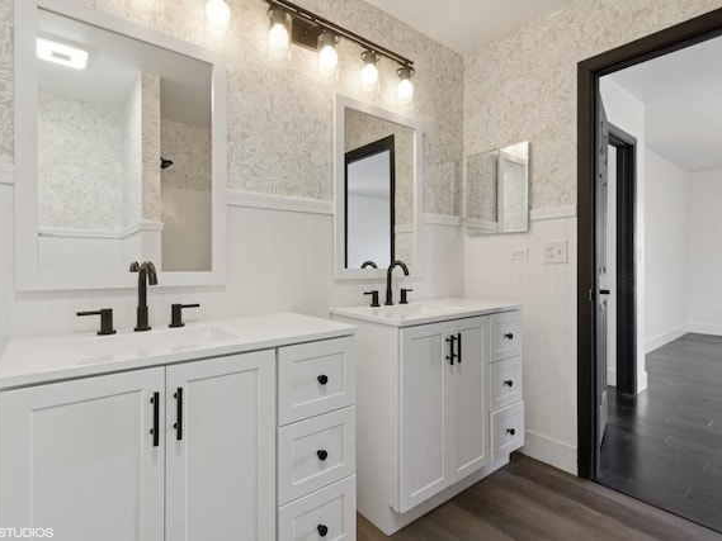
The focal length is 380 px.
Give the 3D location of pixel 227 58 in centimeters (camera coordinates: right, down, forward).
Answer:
(-58, -91, 161)

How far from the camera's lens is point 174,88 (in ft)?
4.97

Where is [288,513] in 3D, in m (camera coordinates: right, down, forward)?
(-0.23, 0.78, 1.20)

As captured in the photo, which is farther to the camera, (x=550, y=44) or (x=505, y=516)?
(x=550, y=44)

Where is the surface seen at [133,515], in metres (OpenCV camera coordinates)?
(-0.57, 0.61, 0.93)

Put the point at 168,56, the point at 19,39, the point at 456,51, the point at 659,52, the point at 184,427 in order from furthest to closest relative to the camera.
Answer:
the point at 456,51 → the point at 659,52 → the point at 168,56 → the point at 19,39 → the point at 184,427

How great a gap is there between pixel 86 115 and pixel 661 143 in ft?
18.4

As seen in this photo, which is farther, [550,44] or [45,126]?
[550,44]

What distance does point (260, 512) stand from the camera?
1.14 meters

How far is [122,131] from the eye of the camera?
1.39 meters

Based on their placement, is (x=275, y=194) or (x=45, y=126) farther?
(x=275, y=194)

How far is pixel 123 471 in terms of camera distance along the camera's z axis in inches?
36.3

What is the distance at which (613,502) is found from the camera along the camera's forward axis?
5.89ft

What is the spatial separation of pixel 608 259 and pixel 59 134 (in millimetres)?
3680

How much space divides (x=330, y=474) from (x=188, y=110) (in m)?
1.52

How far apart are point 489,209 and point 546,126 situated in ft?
1.90

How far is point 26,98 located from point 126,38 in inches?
16.5

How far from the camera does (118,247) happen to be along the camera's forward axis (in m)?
1.39

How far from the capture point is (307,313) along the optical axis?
6.11ft

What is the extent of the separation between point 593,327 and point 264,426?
5.86 ft

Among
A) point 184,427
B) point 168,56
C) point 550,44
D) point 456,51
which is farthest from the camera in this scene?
point 456,51

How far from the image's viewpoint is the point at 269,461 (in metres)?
1.15

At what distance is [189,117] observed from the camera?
60.8 inches
